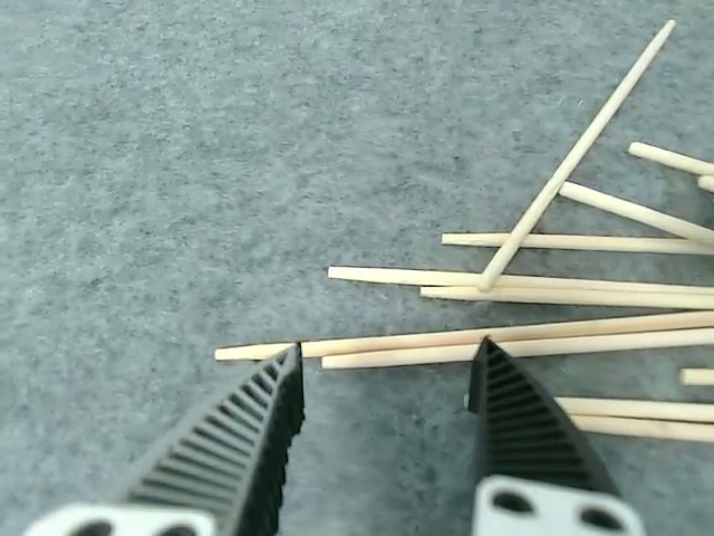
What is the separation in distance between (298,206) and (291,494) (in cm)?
11.4

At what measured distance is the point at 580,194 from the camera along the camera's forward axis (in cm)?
21.1

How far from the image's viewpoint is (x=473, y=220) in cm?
21.1

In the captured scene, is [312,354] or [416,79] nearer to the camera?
[312,354]

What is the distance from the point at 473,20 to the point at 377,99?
2.93 inches

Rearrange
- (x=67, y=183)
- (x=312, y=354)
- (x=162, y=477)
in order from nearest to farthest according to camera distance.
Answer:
(x=162, y=477) → (x=312, y=354) → (x=67, y=183)

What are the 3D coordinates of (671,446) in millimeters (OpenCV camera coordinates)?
(105, 59, 167)

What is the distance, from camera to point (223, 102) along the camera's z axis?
0.823 feet

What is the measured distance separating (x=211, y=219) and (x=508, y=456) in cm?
16.7

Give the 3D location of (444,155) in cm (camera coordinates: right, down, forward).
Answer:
(4.0, -5.1, 22.7)

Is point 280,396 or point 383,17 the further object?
point 383,17

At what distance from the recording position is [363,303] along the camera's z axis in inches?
7.74

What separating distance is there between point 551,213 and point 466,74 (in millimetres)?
87

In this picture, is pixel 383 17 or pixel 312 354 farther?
pixel 383 17

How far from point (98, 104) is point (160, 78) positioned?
0.033m

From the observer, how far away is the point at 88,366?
0.630ft

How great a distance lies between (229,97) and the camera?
0.827 feet

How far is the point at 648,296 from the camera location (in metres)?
0.190

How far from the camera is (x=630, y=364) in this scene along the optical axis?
0.181m

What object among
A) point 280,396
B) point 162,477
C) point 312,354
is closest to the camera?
point 162,477

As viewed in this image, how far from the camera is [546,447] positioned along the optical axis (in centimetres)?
9.0

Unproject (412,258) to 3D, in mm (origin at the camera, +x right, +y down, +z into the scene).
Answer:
(23, -4, 204)

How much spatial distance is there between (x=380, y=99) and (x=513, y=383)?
0.570ft
